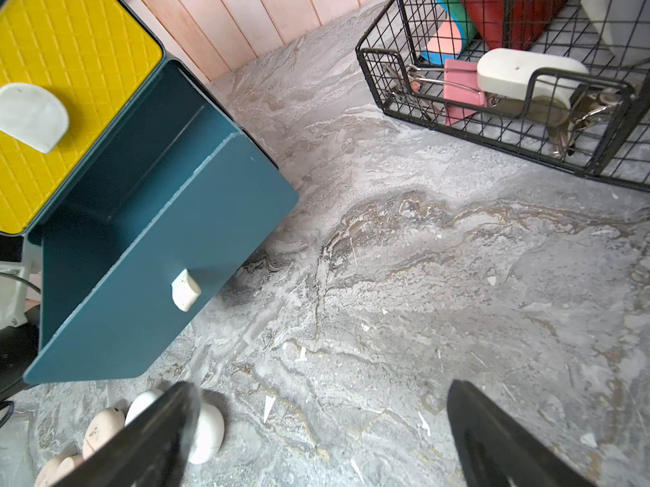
I wonder if the spot at (455, 223) is further away from the camera than the pulled-out teal drawer at (152, 274).
yes
how far the spot at (455, 223) from the pulled-out teal drawer at (152, 274)
(Unit: centimetres) Just the number.
21.6
depth from camera for the spot at (489, 18)
(Unit: centimetres) Just the number.
20.8
Work out how far the spot at (167, 322) is from the camera's viewpoint. (Unit: centimetres) Just the number.
19.7
